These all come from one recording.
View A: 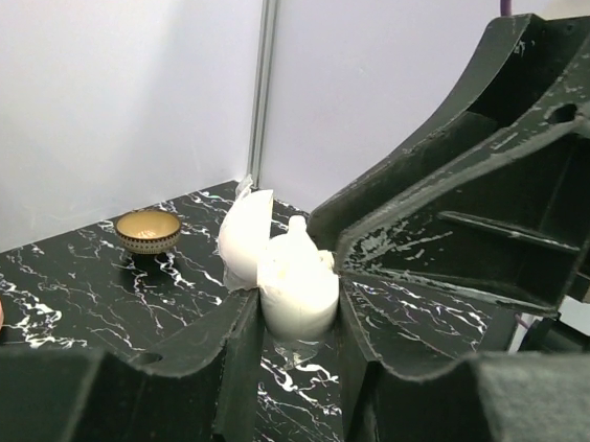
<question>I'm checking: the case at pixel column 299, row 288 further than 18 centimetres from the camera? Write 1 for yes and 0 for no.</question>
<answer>0</answer>
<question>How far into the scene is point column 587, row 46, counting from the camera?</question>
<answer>12.5 centimetres</answer>
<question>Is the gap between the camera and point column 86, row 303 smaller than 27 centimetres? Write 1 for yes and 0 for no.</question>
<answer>0</answer>
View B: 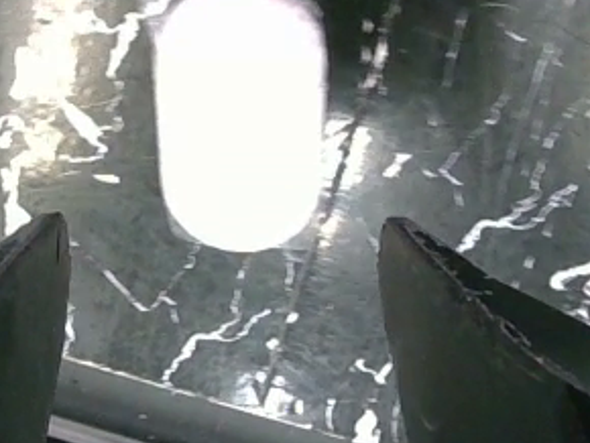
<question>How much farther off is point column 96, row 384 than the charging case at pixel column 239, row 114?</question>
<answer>7.4 centimetres</answer>
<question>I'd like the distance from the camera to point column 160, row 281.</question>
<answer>23.0 centimetres</answer>
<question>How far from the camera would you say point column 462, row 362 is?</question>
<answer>9.9 centimetres</answer>
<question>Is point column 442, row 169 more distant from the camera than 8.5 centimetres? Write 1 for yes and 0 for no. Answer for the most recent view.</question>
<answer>1</answer>
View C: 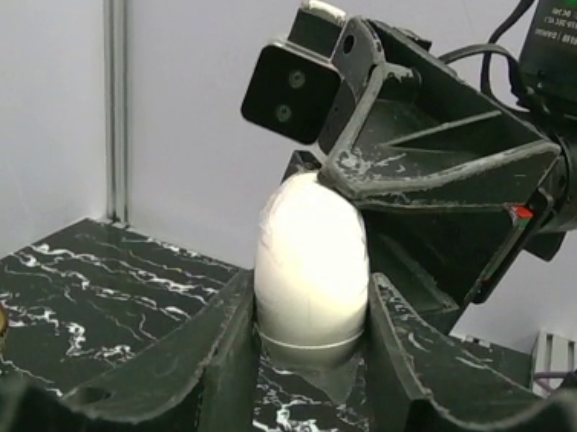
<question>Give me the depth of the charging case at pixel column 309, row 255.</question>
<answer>12.3 centimetres</answer>
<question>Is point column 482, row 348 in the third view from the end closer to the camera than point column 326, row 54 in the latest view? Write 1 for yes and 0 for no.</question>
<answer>0</answer>
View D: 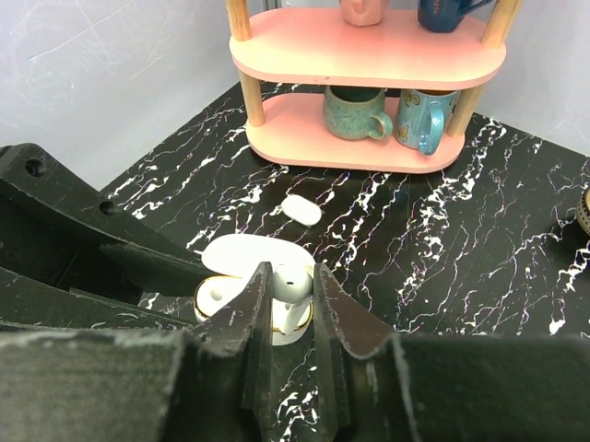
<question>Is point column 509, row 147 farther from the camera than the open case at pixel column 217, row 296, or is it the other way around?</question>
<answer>point column 509, row 147</answer>
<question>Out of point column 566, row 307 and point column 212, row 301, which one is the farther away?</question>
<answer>point column 566, row 307</answer>
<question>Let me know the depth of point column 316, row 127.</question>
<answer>66.4 centimetres</answer>
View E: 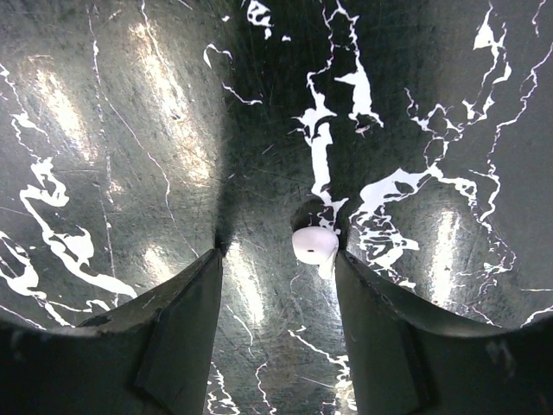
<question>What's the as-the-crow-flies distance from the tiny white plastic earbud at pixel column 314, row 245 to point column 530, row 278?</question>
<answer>10.5 centimetres</answer>
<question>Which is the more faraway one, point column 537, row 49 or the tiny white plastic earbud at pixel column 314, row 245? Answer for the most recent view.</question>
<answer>the tiny white plastic earbud at pixel column 314, row 245</answer>
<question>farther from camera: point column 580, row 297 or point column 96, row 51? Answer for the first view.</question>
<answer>point column 96, row 51</answer>
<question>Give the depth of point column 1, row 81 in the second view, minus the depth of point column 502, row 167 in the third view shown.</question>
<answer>3.4 centimetres</answer>
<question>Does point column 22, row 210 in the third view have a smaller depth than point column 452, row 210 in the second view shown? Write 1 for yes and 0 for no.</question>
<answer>0</answer>
